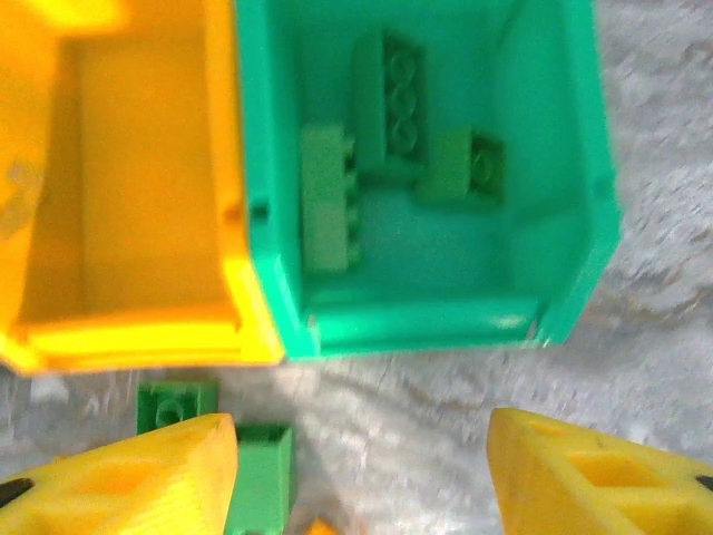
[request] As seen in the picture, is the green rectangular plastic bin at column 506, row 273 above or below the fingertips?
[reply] above
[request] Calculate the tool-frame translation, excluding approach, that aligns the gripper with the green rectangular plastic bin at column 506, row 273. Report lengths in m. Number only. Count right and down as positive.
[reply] 0.073, 0.022
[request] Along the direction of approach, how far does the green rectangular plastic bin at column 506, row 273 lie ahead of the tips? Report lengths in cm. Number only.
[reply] 12.4
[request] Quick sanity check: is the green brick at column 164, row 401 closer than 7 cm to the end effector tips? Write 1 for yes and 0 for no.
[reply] 0
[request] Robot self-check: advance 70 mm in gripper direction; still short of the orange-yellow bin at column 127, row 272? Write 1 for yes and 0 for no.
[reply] 1
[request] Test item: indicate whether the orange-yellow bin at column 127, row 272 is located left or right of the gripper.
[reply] left
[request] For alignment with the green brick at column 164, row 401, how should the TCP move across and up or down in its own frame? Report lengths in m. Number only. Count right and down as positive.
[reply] -0.092, 0.073
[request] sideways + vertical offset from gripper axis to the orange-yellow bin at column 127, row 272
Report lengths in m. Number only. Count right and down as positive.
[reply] -0.120, 0.026
